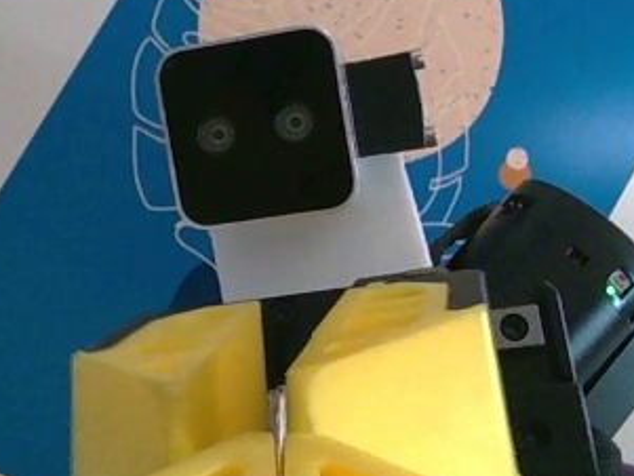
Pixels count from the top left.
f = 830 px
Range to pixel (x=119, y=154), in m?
0.613m
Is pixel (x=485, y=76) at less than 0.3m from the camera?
No
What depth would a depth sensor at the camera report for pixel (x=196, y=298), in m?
0.629m
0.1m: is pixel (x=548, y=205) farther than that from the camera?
Yes
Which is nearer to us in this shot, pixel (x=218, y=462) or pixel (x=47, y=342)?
Pixel (x=218, y=462)
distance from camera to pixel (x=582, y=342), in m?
0.244m
